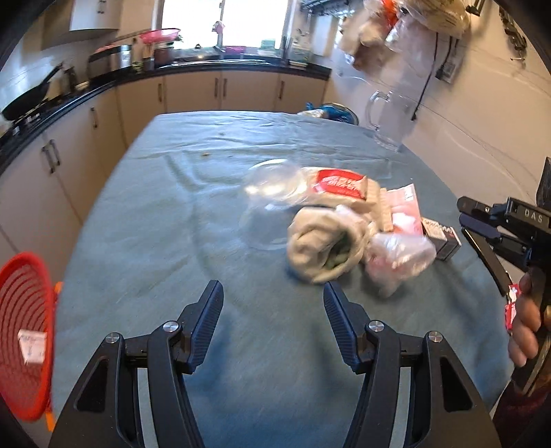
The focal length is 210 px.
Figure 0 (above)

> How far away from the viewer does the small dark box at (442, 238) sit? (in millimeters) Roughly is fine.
around 198 mm
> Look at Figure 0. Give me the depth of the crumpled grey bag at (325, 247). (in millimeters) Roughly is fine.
around 155 mm
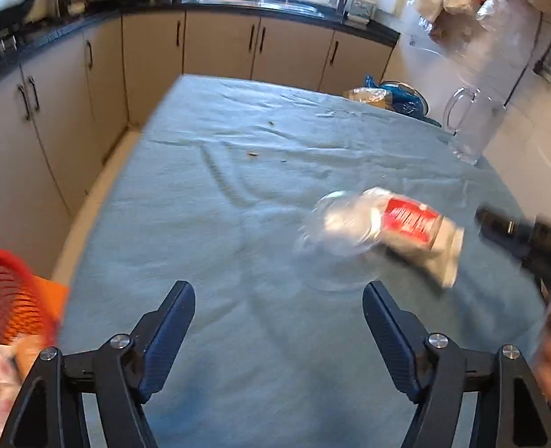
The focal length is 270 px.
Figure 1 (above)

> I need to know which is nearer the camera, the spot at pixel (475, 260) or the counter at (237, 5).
the spot at pixel (475, 260)
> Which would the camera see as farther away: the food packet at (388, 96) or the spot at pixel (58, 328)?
the food packet at (388, 96)
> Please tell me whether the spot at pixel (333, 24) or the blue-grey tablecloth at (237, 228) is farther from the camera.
the spot at pixel (333, 24)
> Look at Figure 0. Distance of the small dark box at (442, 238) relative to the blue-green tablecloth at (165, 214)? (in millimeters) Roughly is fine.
around 321 mm
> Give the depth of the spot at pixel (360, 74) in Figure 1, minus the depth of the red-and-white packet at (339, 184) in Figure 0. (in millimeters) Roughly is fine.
1020 mm
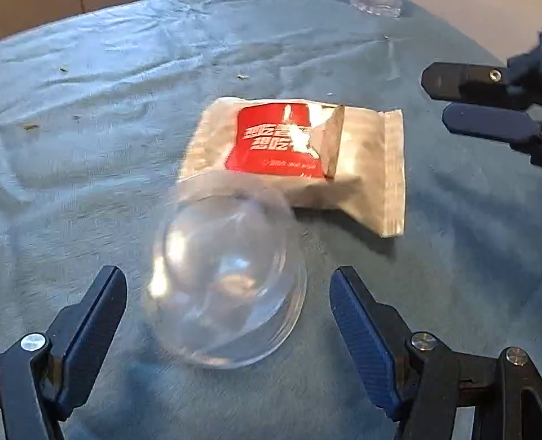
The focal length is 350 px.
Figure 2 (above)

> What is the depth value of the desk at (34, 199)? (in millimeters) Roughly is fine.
around 173 mm
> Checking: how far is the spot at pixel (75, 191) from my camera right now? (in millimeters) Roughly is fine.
around 181 mm
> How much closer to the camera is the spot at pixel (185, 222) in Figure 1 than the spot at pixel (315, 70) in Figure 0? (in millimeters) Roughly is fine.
966 mm
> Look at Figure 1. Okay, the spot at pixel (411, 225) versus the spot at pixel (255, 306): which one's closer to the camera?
the spot at pixel (255, 306)
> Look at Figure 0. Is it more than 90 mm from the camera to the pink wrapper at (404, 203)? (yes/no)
yes
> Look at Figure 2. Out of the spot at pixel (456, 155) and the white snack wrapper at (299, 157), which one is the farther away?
the spot at pixel (456, 155)
